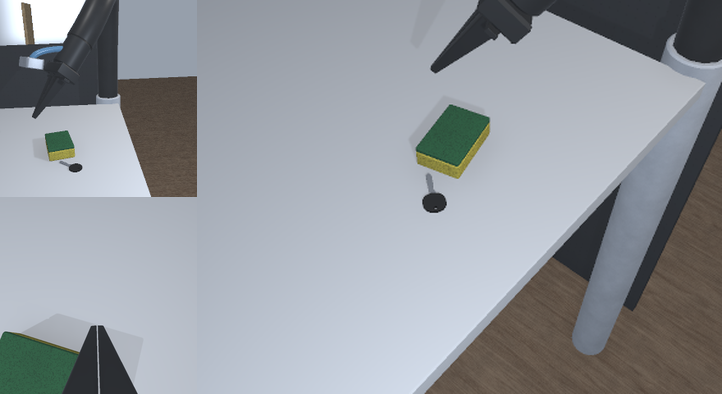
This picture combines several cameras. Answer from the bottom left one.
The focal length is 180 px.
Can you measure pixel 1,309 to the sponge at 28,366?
81 mm
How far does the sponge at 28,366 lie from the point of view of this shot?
153 mm
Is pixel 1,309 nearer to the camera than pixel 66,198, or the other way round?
pixel 1,309
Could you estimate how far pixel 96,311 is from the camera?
191 mm
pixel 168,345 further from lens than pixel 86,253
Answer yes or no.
no
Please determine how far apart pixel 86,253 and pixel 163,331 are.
120 mm
